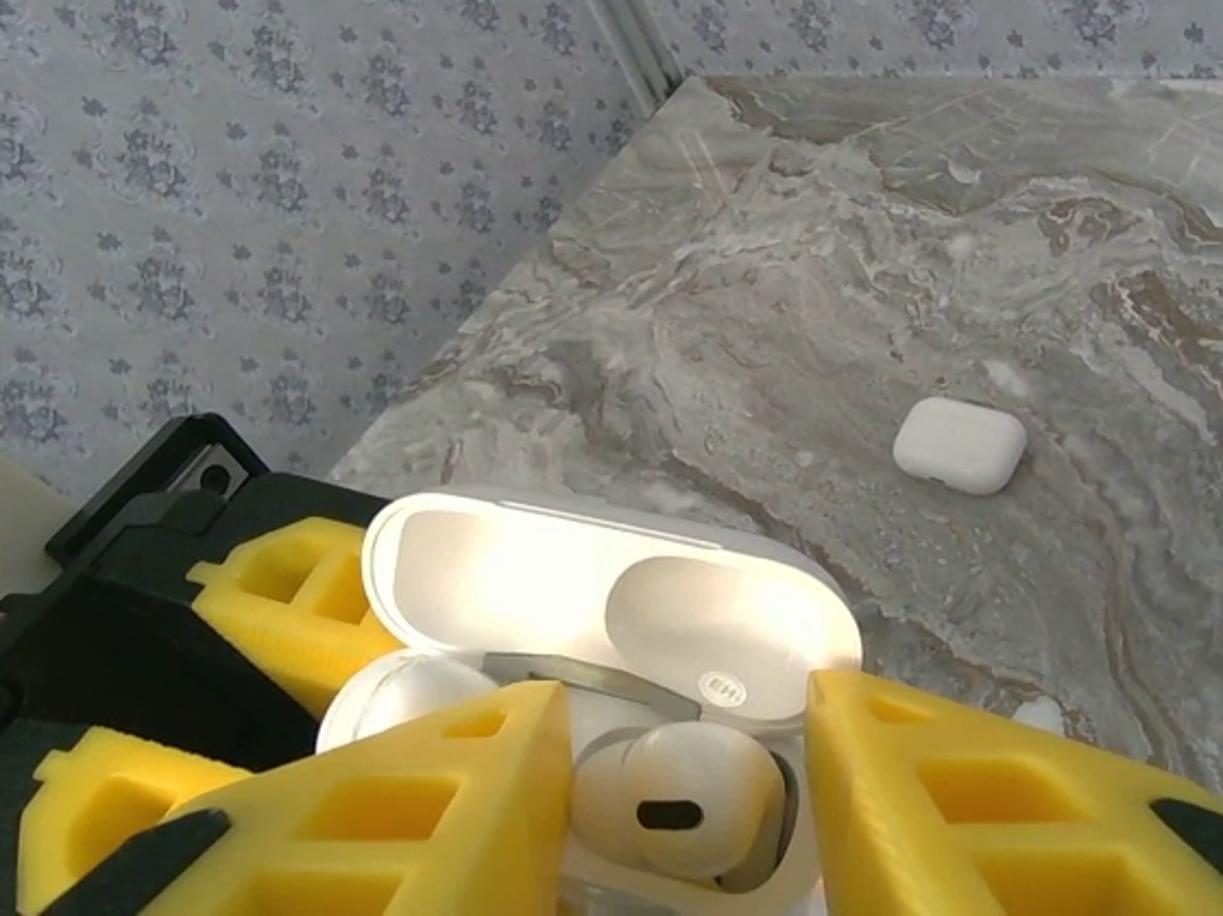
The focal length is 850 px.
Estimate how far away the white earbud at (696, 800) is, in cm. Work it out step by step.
Physical size ≈ 2.2 cm
Endpoints: (574, 800), (783, 800)
Size in pixels = 783 - 574 = 209 px
Distance = focal length * physical size / size in pixels = 850 * 2.2 / 209 = 8.9 cm
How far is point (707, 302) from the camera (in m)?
0.591
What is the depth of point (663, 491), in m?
0.497
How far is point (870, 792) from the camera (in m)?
0.067
